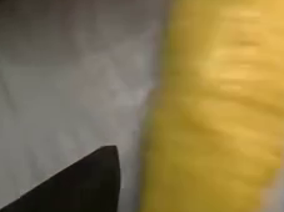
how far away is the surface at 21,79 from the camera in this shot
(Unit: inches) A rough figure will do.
5 in from the camera.

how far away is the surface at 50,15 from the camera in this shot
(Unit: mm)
Around 131 mm.

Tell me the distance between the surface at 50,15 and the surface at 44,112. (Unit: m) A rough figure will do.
Close to 0.03 m.

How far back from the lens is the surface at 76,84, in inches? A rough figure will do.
That's 5 in.

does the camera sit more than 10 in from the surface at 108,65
No

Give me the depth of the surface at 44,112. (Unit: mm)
I'd say 123 mm.

